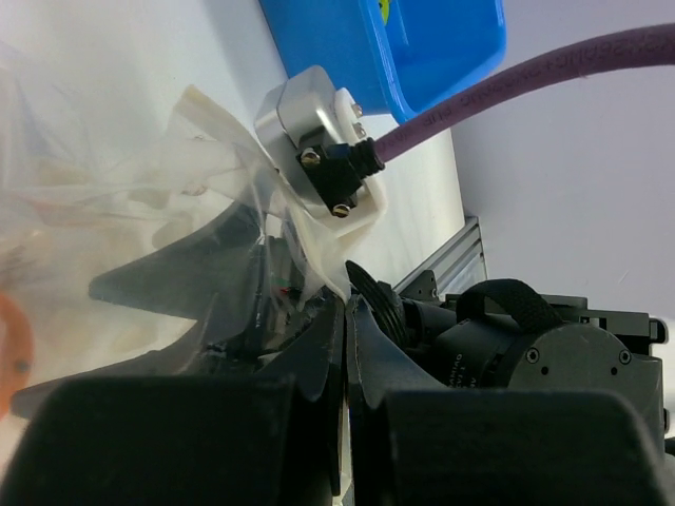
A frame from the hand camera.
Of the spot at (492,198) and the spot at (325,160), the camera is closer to the spot at (325,160).
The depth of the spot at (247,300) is 15cm.
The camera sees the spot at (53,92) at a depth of 25cm.
